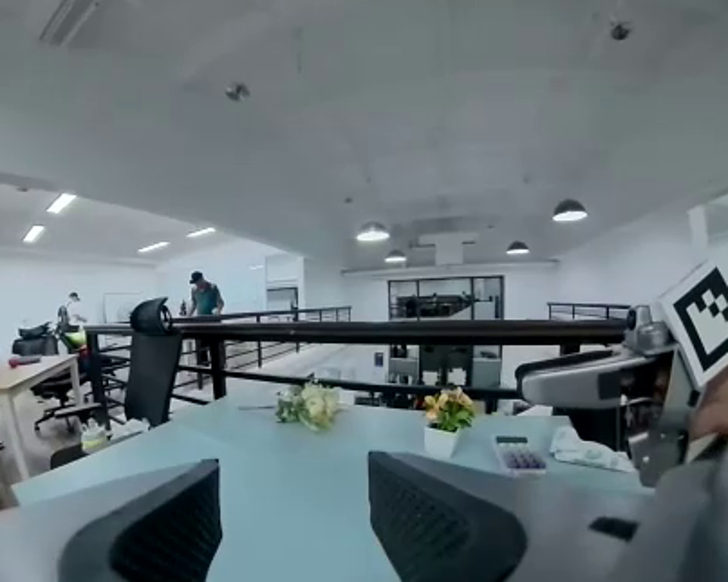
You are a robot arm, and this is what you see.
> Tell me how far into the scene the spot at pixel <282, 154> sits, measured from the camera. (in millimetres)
3535 millimetres, roughly.
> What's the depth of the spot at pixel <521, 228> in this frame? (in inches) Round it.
About 233 inches from the camera.
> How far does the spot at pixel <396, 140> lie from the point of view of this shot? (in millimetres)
Its depth is about 3690 millimetres.
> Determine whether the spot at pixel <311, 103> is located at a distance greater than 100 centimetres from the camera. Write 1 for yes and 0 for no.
1
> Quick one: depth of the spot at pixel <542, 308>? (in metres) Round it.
Maybe 5.81 metres.
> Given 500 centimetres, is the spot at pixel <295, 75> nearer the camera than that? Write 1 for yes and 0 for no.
1
